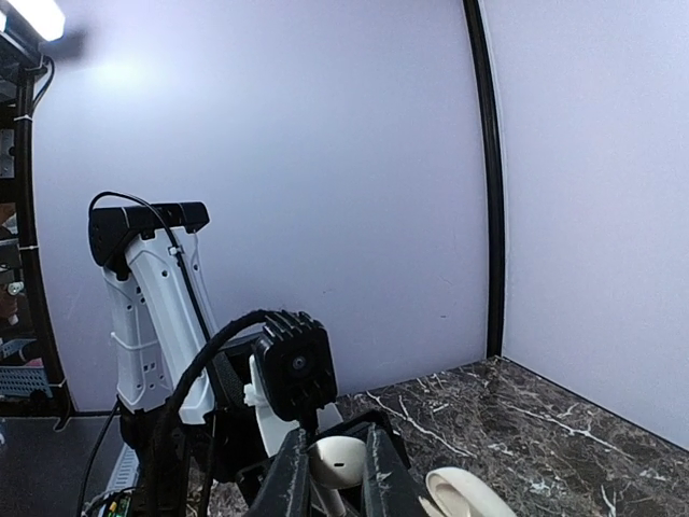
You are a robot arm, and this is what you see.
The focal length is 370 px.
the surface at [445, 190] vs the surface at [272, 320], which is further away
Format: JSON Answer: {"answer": "surface at [445, 190]"}
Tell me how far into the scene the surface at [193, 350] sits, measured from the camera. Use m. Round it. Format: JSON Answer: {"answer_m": 0.30}
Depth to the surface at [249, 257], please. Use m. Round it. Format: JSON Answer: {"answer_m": 0.69}
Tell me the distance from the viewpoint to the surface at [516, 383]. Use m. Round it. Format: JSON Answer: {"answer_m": 0.68}
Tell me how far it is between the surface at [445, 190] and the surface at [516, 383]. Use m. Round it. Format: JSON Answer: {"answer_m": 0.45}
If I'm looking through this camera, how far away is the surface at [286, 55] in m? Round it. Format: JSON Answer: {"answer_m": 0.66}
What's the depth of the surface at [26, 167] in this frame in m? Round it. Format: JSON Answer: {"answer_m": 0.53}
